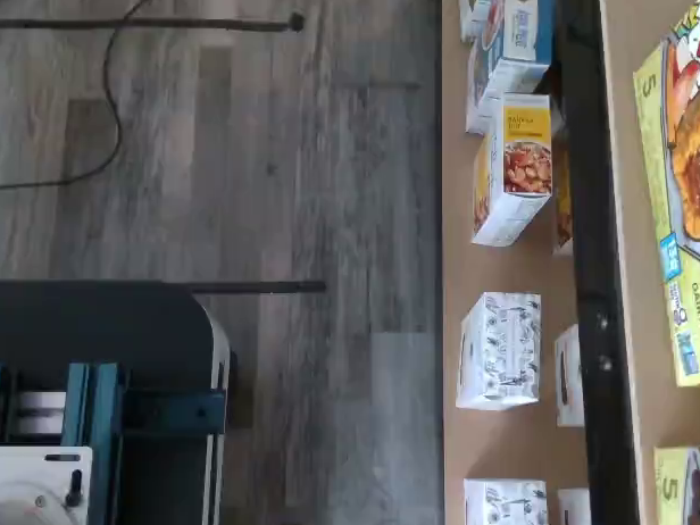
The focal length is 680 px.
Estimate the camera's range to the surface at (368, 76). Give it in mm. 1141 mm
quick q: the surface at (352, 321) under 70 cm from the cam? no
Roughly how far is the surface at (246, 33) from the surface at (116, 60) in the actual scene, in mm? 217 mm
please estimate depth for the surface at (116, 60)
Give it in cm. 115 cm
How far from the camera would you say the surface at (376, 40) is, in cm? 116 cm
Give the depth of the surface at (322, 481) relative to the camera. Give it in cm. 97 cm
